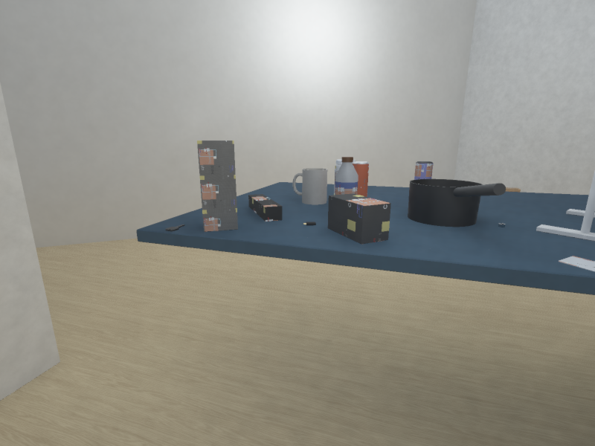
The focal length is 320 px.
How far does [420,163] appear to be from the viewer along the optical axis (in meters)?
1.01

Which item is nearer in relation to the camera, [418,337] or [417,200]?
[417,200]

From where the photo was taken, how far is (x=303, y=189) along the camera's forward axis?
40.57 inches

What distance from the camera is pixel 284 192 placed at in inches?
49.83

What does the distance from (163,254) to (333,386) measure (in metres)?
1.87

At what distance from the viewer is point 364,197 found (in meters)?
0.69

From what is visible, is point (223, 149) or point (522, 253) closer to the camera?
point (522, 253)

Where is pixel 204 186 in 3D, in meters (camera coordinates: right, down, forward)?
(-0.200, -0.080, 0.685)

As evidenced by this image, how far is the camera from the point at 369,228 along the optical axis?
62.4cm

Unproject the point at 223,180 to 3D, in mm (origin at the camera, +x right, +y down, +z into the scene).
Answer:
(-162, -94, 692)

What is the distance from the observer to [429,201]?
2.499ft

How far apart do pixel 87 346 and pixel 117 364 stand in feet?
0.76

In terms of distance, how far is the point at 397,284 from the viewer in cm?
203.6

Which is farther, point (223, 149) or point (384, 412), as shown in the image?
point (384, 412)

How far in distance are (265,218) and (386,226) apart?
1.000 feet

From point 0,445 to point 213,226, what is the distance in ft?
3.28

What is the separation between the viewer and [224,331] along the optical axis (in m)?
1.53
